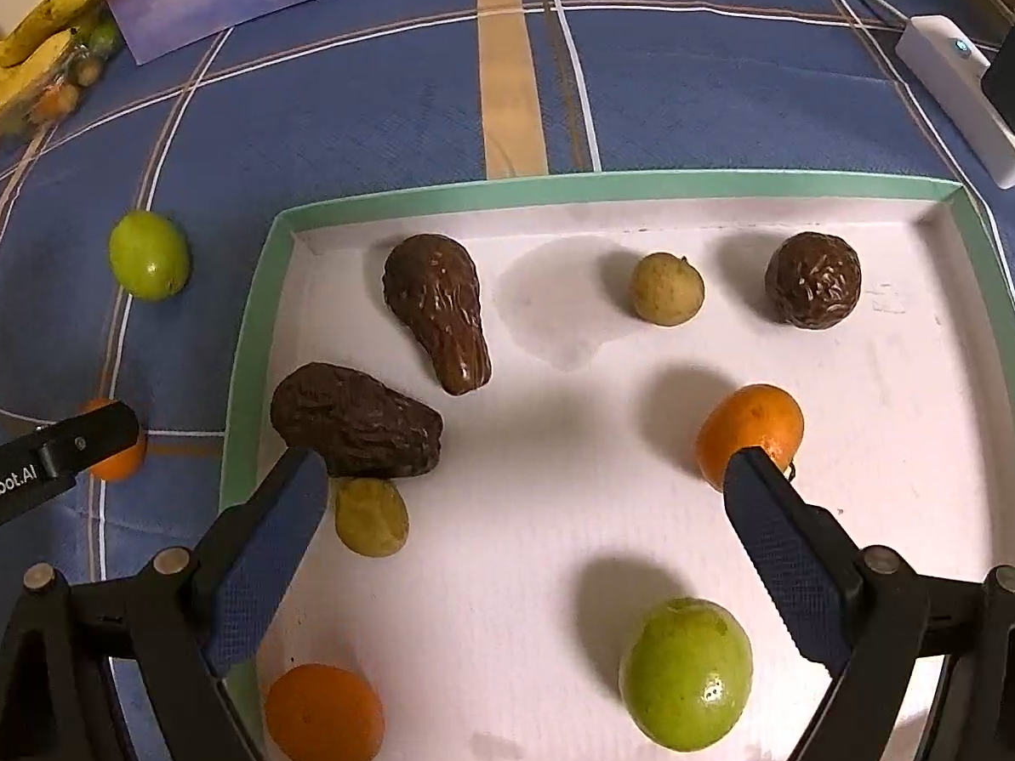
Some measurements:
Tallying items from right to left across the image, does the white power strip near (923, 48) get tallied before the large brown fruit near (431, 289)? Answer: yes
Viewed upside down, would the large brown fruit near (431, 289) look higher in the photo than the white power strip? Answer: yes
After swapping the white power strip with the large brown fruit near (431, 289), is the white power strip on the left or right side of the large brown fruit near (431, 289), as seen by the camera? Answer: left
